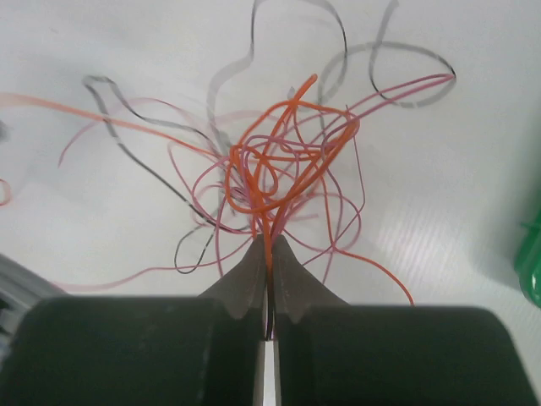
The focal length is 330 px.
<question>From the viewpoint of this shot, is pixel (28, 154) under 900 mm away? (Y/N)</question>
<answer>Y</answer>
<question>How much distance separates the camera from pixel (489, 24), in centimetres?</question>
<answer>29.2 cm from the camera.</answer>
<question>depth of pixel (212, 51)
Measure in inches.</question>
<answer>Estimated at 13.7 in.</answer>
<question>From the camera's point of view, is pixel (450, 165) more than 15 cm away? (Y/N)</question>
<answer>Y</answer>
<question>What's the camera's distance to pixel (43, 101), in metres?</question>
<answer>Around 0.395 m.</answer>
